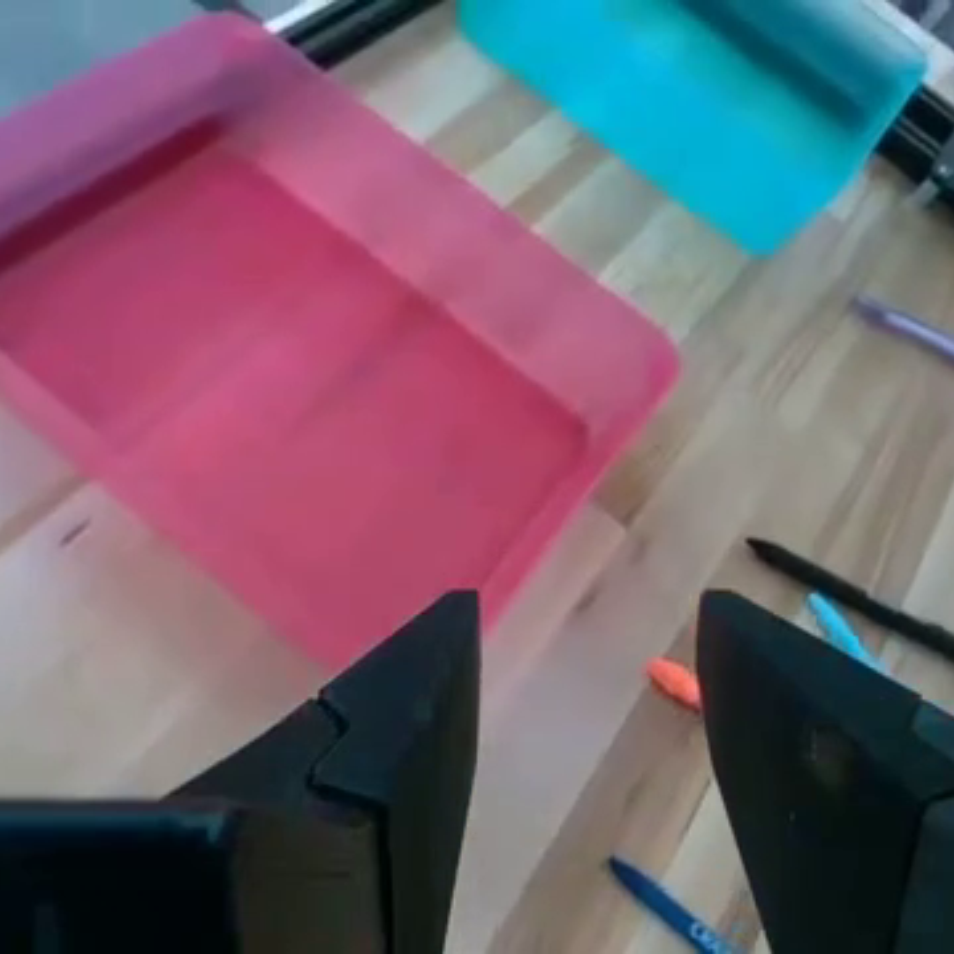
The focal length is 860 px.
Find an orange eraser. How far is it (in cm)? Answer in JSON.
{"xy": [674, 679], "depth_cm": 36.2}
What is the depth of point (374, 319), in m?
0.401
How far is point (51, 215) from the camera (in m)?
0.362
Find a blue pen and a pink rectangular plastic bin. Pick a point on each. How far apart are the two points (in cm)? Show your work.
Blue pen: pixel (653, 897), depth ≈ 32.3 cm
Pink rectangular plastic bin: pixel (303, 345), depth ≈ 38.3 cm
Difference across the image ≈ 26.3 cm
Depth difference = 38.3 − 32.3 = 6.0 cm
Distance = √(difference across the image² + depth difference²) = √(26.3² + 6.0²) = 27.0 cm
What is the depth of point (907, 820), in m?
0.061
